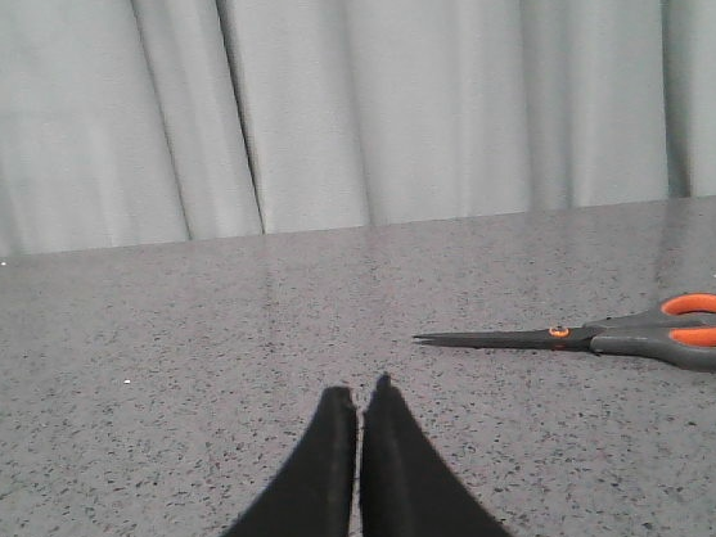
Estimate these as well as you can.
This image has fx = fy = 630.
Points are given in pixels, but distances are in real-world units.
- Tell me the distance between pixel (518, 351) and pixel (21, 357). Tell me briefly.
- ~31 centimeters
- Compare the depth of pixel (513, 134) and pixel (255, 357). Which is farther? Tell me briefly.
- Pixel (513, 134), I'd say.
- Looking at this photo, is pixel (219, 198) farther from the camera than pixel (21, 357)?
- yes
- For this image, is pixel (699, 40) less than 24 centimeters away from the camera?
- no
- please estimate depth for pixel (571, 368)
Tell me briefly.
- 34 centimeters, roughly.
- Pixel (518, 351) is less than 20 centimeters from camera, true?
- no
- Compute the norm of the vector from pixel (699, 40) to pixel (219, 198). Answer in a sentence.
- They're about 47 centimeters apart.
